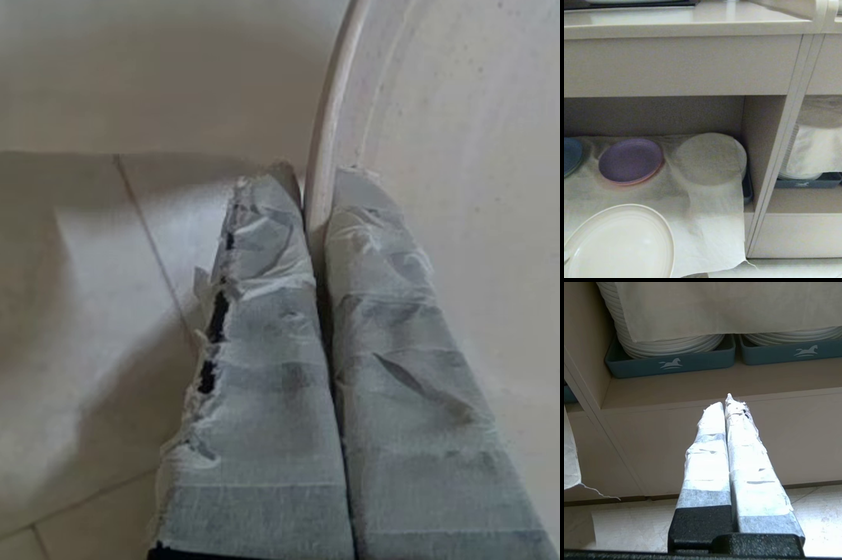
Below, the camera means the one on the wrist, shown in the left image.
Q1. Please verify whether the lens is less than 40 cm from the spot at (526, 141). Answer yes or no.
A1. Yes

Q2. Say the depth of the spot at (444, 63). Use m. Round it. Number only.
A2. 0.15

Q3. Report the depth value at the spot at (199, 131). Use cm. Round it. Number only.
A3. 39

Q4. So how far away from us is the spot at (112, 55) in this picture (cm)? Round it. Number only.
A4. 34

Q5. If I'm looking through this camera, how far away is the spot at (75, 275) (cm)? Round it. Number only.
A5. 68

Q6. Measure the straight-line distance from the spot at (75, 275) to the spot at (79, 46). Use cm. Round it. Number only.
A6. 37

